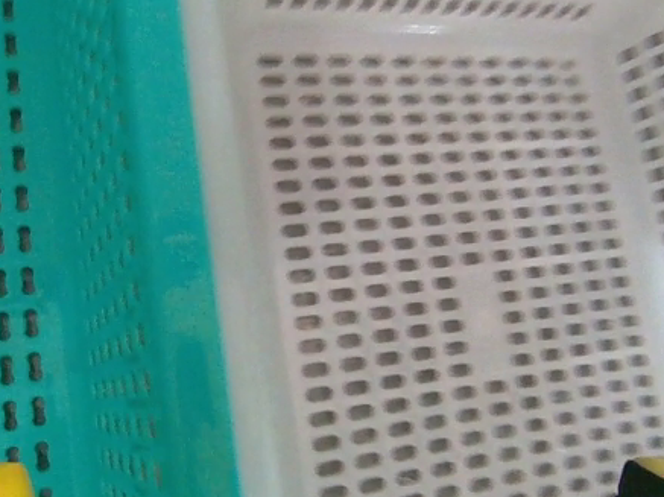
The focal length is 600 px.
Operator: Would swinging the camera right bring the teal basket at (25,281) closer to the middle of the image?
Robot: No
Operator: Would cropping away the left half of the photo leave the part of the white perforated plastic basket at (505,129) in it?
Robot: Yes
Operator: If the camera wanted to lean toward the teal basket at (25,281), which way would it lean, right or left?
Robot: Left
